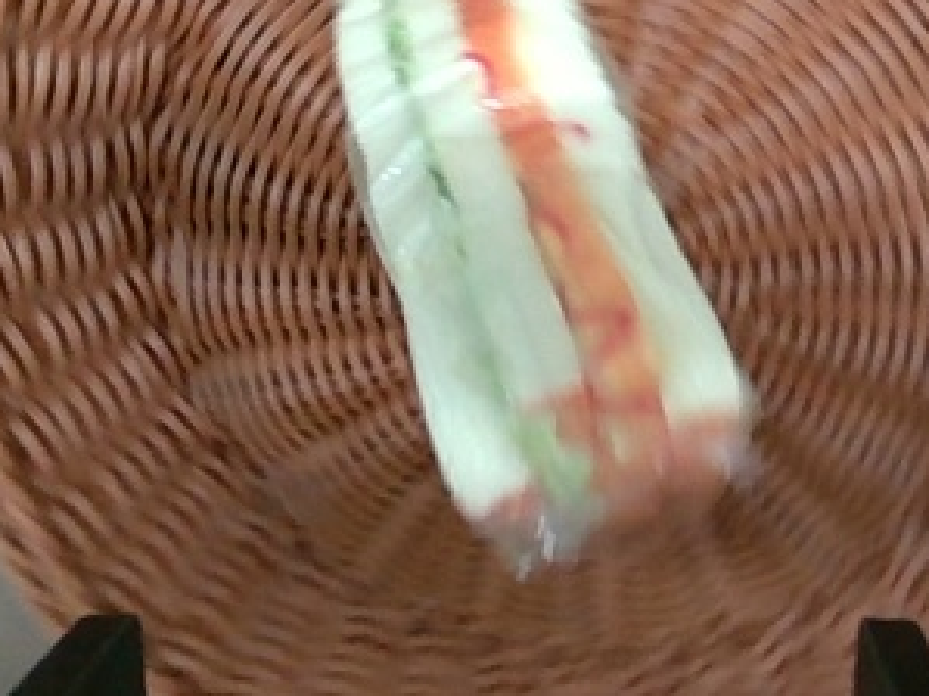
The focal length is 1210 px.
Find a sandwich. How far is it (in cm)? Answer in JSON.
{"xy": [532, 240], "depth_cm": 19.8}
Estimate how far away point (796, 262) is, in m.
0.295
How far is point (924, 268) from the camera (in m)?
0.294
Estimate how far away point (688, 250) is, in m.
0.294
